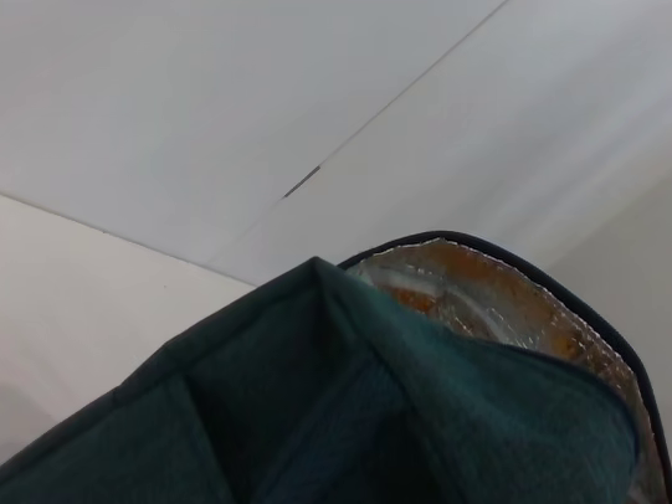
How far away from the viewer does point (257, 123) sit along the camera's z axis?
1.853 ft

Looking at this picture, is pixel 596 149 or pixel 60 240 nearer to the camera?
pixel 60 240

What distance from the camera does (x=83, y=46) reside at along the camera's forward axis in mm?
419

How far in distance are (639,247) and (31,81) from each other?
142.2 centimetres

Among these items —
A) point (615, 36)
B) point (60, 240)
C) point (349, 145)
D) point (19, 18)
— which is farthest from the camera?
point (615, 36)

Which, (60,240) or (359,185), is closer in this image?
(60,240)

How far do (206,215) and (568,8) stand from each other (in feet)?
1.269

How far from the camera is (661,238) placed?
5.190 ft

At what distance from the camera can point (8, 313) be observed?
0.413 metres

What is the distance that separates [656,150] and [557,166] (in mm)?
368

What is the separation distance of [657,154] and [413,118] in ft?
2.731

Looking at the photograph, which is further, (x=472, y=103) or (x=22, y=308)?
(x=472, y=103)

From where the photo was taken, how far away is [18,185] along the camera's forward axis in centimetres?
47.9

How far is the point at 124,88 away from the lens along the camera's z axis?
1.516 ft

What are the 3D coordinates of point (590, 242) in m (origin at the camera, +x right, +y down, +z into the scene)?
(0.540, -0.020, 1.611)

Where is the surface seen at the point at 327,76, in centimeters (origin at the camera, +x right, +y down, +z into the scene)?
(-0.7, -13.3, 56.8)

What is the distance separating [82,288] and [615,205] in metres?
1.223

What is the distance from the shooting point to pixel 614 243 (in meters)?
1.602

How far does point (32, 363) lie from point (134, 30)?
192mm

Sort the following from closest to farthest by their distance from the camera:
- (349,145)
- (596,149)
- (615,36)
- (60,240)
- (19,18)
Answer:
(19,18)
(60,240)
(349,145)
(615,36)
(596,149)

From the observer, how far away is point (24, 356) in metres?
0.398

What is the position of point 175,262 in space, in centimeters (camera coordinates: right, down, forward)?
(-13.8, 0.9, 65.3)

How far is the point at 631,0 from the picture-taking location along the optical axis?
0.772m
